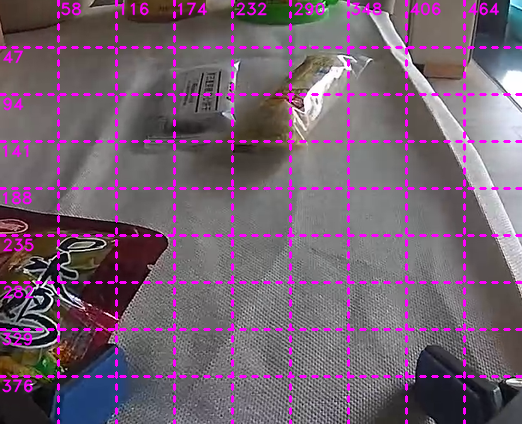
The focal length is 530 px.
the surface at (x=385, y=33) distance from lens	15.6 inches
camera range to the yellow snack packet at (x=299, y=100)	10.3 inches
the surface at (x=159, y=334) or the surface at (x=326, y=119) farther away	The surface at (x=326, y=119)
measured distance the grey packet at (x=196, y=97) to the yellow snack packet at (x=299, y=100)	2.6 inches
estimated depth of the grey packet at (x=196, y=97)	11.6 inches
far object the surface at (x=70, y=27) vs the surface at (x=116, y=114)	The surface at (x=70, y=27)
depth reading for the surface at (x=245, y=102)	11.8 inches
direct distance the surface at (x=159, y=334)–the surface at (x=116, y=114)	6.7 inches
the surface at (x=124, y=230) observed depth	8.1 inches
